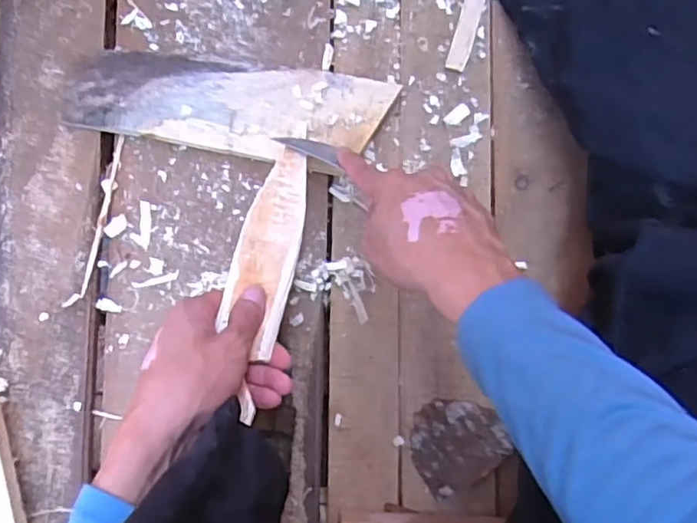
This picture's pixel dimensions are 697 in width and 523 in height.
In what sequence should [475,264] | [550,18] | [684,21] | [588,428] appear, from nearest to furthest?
[588,428] → [475,264] → [684,21] → [550,18]

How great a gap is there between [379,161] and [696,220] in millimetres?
261

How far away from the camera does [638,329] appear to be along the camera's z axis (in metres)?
0.415

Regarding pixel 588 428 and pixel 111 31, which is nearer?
pixel 588 428

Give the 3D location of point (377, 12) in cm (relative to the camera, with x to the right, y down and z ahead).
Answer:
(2.7, -23.4, 57.5)

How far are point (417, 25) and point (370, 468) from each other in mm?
407

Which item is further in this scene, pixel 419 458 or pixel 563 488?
pixel 419 458

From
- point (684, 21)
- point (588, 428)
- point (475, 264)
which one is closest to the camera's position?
point (588, 428)

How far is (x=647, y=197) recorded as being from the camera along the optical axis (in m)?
0.450

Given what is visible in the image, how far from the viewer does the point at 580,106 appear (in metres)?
0.482

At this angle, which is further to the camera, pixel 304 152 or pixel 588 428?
pixel 304 152

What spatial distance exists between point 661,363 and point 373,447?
0.820ft

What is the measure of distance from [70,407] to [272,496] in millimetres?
241

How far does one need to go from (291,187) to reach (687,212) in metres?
0.293

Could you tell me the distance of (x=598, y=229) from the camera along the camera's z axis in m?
0.498

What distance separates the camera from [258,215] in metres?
0.487

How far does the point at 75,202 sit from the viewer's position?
53.5 centimetres

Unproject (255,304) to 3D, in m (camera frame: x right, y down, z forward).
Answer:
(-0.068, 0.031, 0.447)

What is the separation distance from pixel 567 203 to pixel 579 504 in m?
0.334

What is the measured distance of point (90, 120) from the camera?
526mm

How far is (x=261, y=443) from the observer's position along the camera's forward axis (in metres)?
0.393

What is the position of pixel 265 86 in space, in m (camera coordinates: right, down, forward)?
(-0.073, -0.154, 0.539)

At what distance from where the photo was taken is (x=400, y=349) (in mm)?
550
